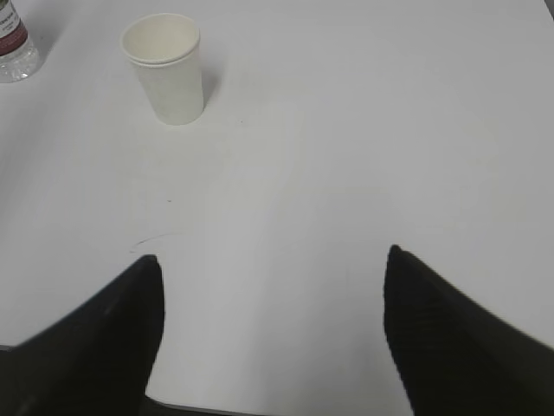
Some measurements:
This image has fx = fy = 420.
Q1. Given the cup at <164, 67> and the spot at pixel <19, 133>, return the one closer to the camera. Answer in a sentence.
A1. Between the cup at <164, 67> and the spot at pixel <19, 133>, the one that comes first in depth is the cup at <164, 67>.

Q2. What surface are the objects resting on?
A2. They are on a smooth white tabletop.

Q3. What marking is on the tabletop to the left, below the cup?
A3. A thin, faint dark scratch or line

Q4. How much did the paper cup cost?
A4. The photo can't show what the cup cost.

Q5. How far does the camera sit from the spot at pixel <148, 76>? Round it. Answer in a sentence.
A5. The spot at pixel <148, 76> is at a depth of 39 cm.

